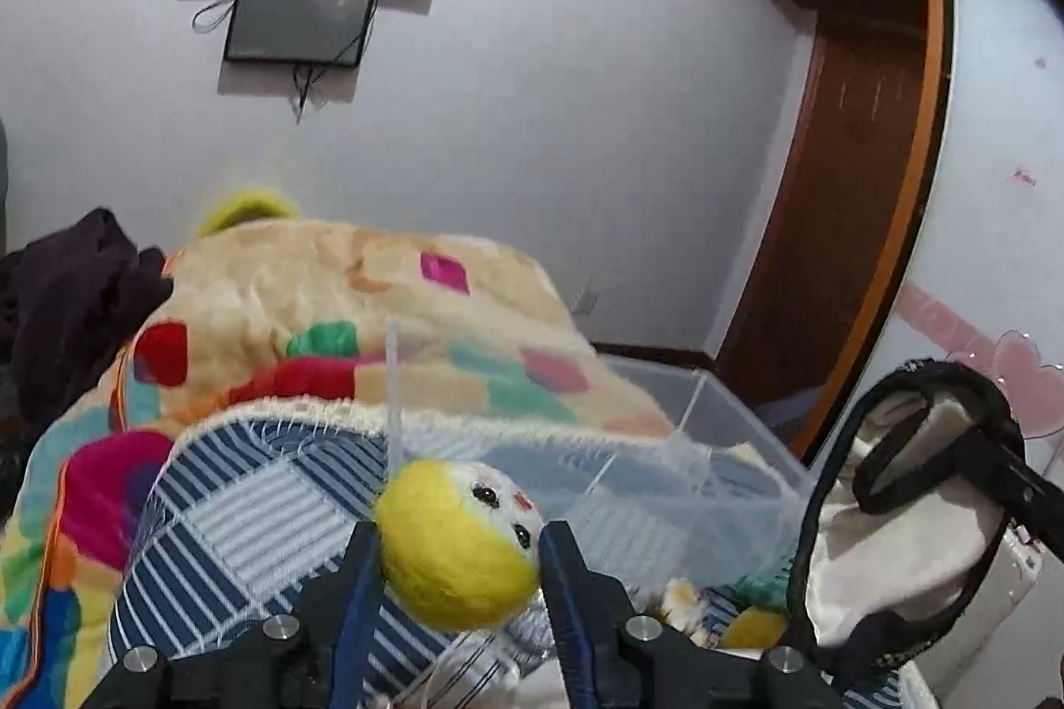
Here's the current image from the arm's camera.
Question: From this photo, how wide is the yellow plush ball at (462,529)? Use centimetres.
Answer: Approximately 3.8 cm.

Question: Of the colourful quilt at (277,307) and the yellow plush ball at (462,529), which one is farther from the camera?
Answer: The colourful quilt.

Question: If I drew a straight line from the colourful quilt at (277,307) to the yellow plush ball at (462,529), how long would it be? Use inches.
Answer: Approximately 23.4 in.

